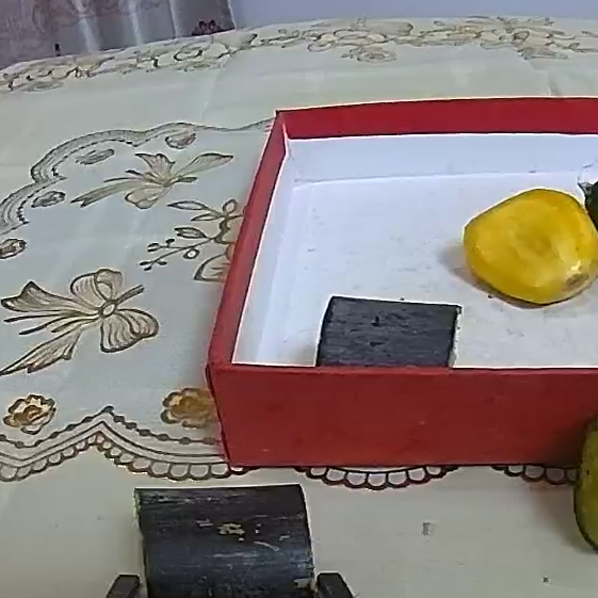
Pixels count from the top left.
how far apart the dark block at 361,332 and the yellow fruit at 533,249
8.5 cm

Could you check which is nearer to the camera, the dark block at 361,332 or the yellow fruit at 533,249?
the dark block

